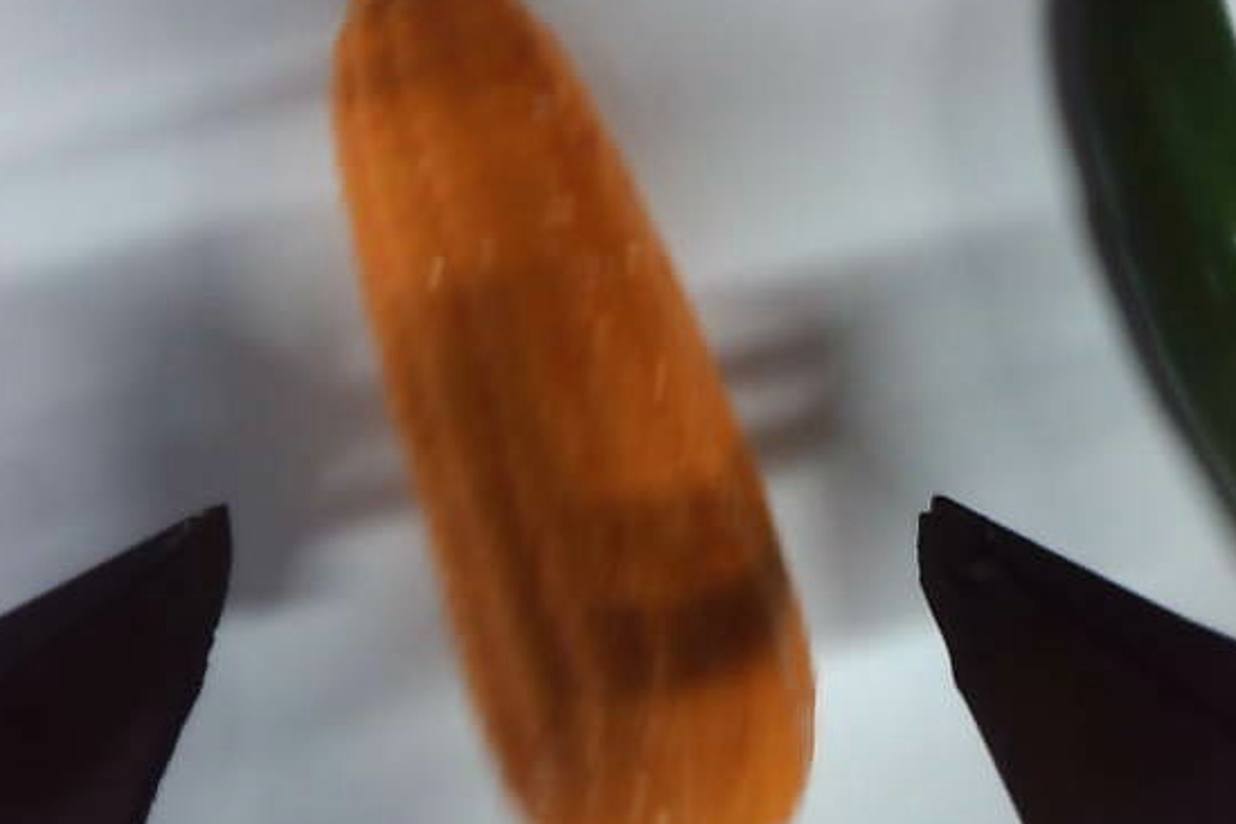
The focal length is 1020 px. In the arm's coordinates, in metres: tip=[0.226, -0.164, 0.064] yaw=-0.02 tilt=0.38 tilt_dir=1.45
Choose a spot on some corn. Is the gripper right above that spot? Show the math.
Corn: at (566, 464)
Going straight down, the gripper lands at: (579, 536)
Gap right in the picture ≈ -0.001 m
Gap up in the picture ≈ 0.010 m
Picture right, in the arm's axes = (cos(yaw), sin(yaw)) = (cos(-0.02), sin(-0.02)) = (1.000, -0.020)
Picture up, in the arm's axes = (-sin(yaw), cos(yaw)) = (0.020, 1.000)
Move = gap right · picture right + gap up · picture up = -0.001 · (1.000, -0.020) + 0.010 · (0.020, 1.000) = (-0.001, 0.010) m
New position = tip + move = (0.226, -0.164) + (-0.001, 0.010) = (0.225, -0.154) m
Distance to move = √((-0.001)² + 0.010²) = 0.010 m
Lined up (within 0.02 m)? 0.010 < 0.02, so yes
